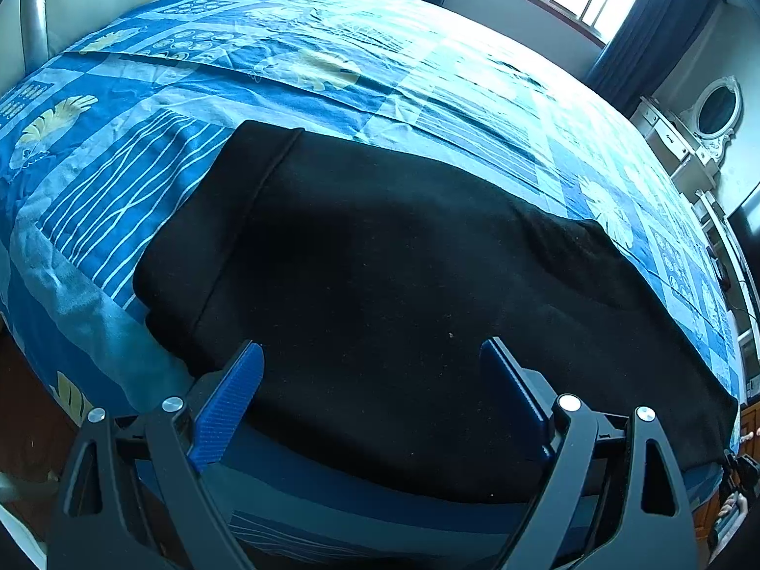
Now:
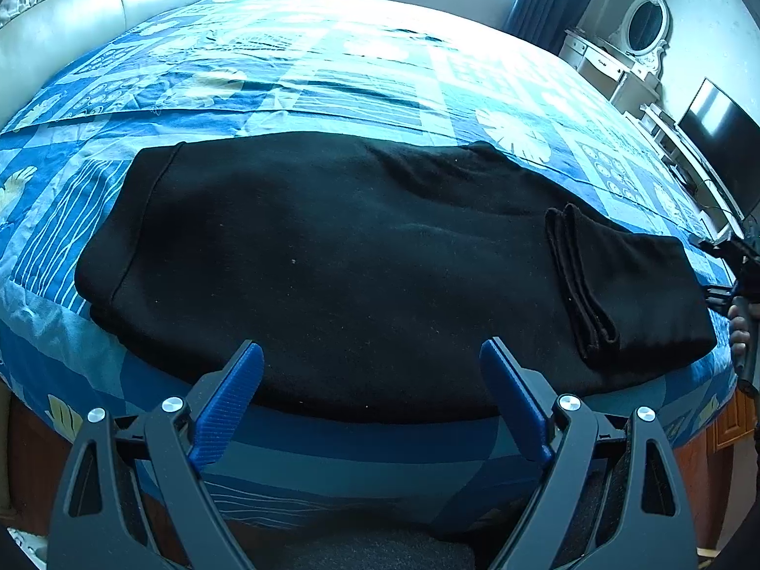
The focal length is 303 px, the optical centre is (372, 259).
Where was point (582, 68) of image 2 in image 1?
[650, 139]
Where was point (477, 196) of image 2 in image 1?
[588, 281]
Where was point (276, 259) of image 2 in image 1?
[428, 326]
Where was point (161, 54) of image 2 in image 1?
[260, 18]
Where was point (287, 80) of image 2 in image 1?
[405, 88]
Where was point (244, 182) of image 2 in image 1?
[391, 212]
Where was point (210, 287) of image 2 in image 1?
[343, 343]
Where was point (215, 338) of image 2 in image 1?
[345, 412]
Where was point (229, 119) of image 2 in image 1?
[345, 115]
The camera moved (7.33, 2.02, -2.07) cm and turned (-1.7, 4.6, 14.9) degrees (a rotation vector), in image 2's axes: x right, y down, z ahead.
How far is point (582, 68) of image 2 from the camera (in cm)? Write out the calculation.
Match in image 1: (650, 139)
Lens distortion: too large to triangulate
Estimated depth ≈ 180.4 cm
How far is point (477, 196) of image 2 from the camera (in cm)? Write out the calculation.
Match in image 1: (588, 281)
Lens distortion: too large to triangulate
Estimated depth ≈ 23.9 cm
